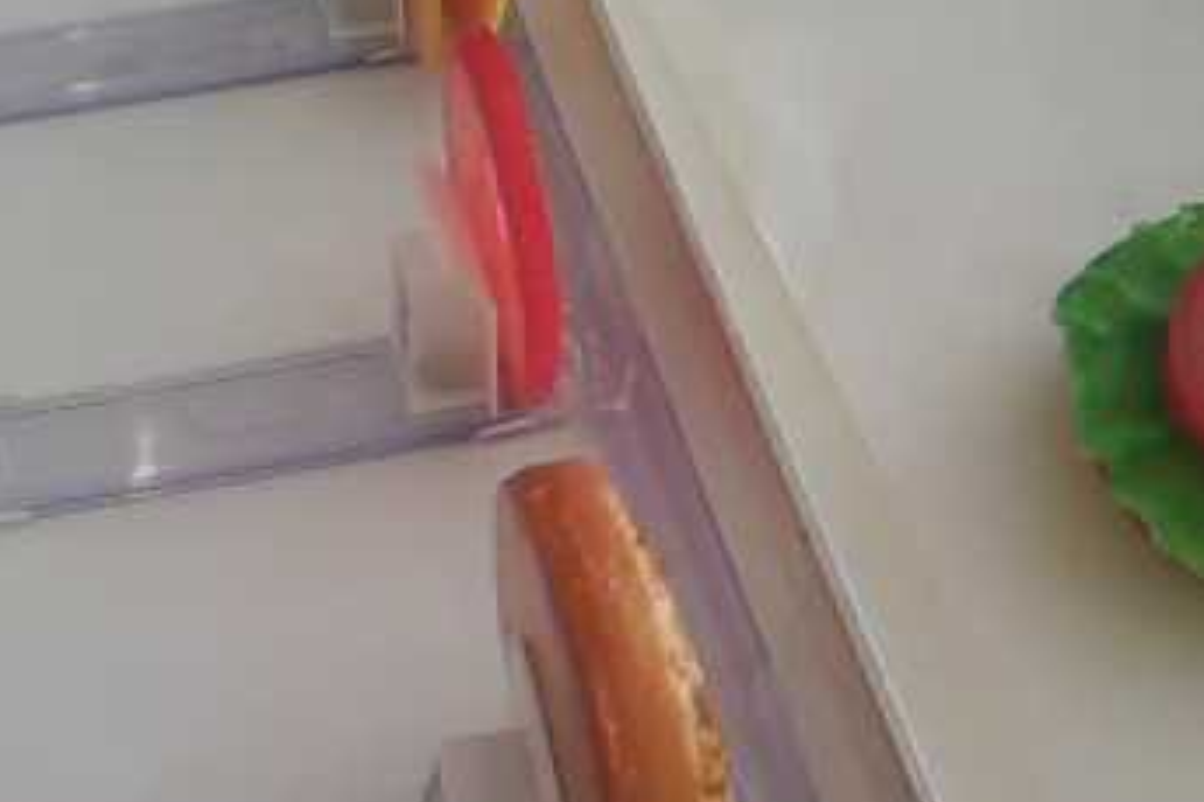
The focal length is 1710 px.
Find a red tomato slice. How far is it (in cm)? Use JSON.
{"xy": [491, 131], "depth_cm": 34.4}
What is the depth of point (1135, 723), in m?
0.354
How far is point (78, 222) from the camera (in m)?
0.446
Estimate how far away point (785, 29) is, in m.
0.484
